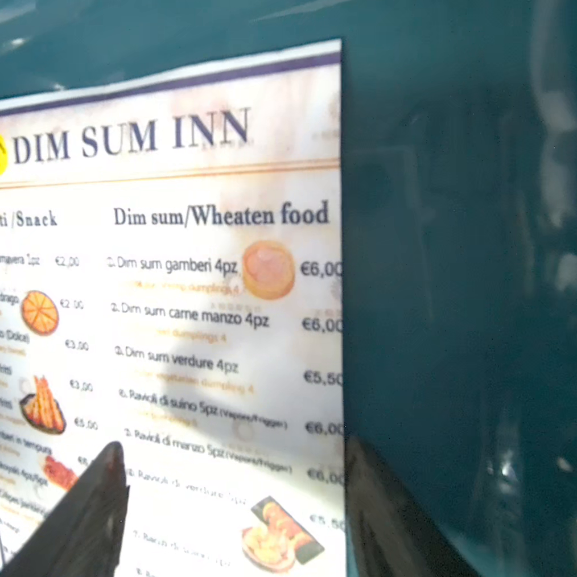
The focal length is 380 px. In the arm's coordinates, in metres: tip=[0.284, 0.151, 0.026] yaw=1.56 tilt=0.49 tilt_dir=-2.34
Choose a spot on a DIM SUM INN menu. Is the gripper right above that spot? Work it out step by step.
DIM SUM INN menu: at (137, 207)
Where the gripper would land: (247, 445)
Error right in the picture ≈ -0.029 m
Error up in the picture ≈ 0.060 m
Picture right, in the arm's axes = (cos(yaw), sin(yaw)) = (cos(1.56), sin(1.56)) = (0.011, 1.000)
Picture up, in the arm's axes = (-sin(yaw), cos(yaw)) = (-1.000, 0.011)
Move = error right · picture right + error up · picture up = -0.029 · (0.011, 1.000) + 0.060 · (-1.000, 0.011) = (-0.060, -0.028) m
Target = tip + move = (0.284, 0.151) + (-0.060, -0.028) = (0.224, 0.123) m
Distance to move = √((-0.060)² + (-0.028)²) = 0.066 m
Lined up (within 0.02 m)? 0.066 ≥ 0.02, so no
